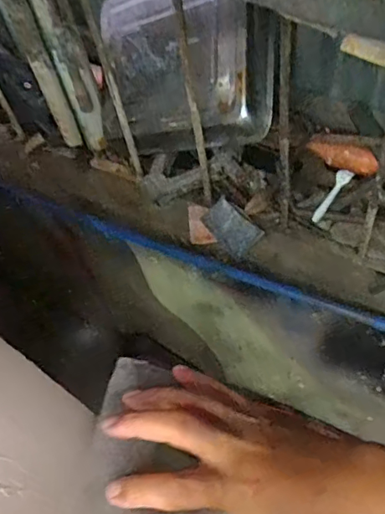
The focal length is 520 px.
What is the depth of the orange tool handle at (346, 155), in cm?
94.0
